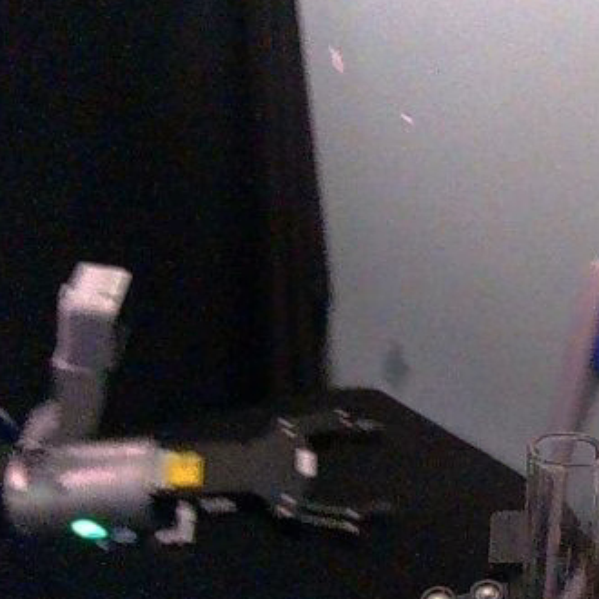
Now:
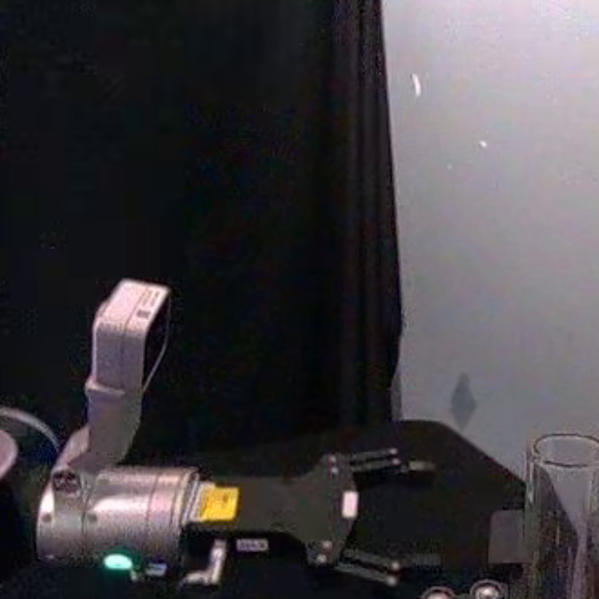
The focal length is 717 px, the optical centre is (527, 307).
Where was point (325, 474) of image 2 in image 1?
[282, 438]
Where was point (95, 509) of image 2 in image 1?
[65, 481]
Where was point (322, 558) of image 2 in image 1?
[285, 512]
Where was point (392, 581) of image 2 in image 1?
[353, 529]
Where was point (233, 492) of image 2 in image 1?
[197, 459]
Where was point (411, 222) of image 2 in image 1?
[335, 193]
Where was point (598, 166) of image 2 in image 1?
[517, 139]
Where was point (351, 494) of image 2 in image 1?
[308, 454]
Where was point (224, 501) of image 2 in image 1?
[189, 467]
